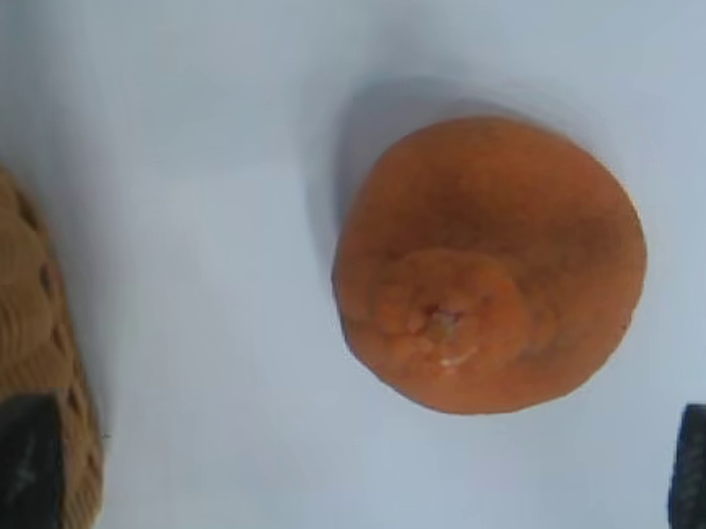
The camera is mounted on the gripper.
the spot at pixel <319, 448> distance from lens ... 0.288 metres
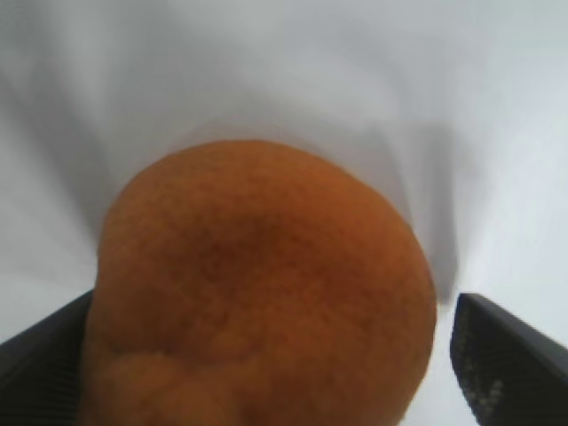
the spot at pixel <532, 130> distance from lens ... 0.115 metres
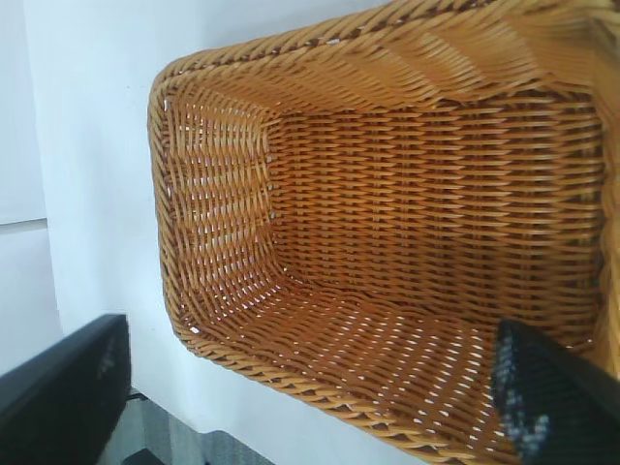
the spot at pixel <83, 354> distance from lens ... 0.098 metres
